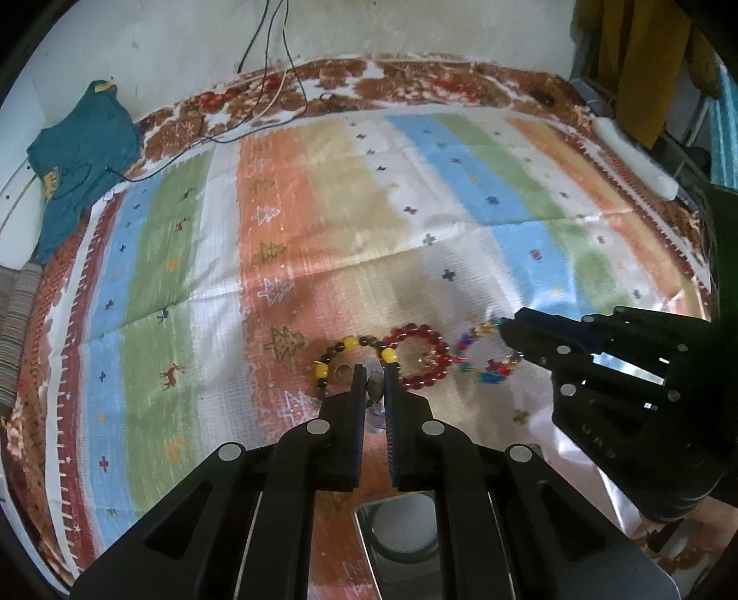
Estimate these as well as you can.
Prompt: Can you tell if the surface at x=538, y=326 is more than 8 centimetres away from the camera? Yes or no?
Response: Yes

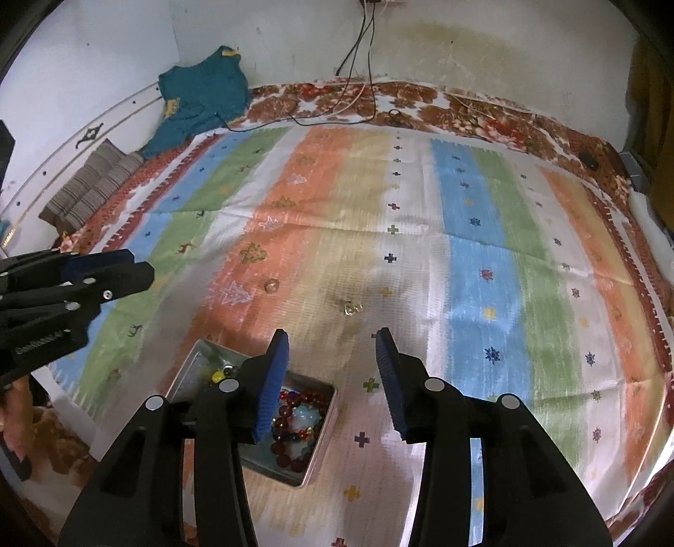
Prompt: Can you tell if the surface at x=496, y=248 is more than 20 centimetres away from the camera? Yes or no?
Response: Yes

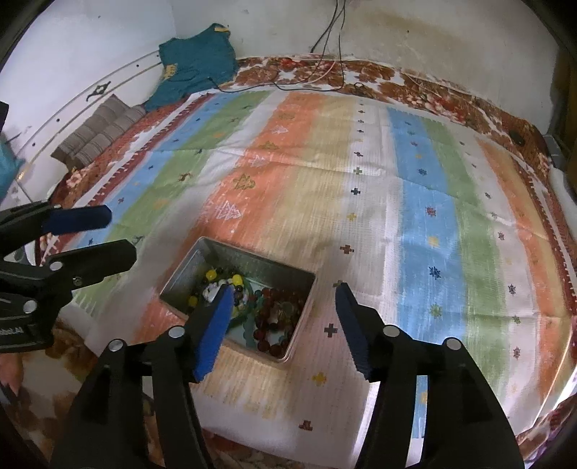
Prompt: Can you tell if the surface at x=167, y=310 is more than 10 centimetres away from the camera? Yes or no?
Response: Yes

